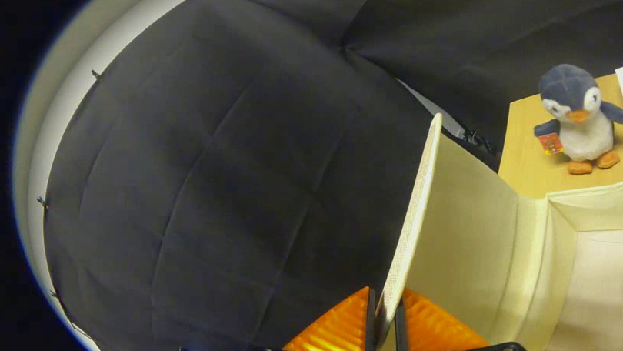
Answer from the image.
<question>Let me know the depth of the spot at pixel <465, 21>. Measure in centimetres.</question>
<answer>45.3 cm.</answer>
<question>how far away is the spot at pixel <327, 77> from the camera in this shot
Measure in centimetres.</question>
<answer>79.8 cm.</answer>
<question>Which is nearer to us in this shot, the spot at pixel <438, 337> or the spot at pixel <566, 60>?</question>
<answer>The spot at pixel <438, 337>.</answer>
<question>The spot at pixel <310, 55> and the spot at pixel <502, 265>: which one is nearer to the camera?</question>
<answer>The spot at pixel <502, 265>.</answer>
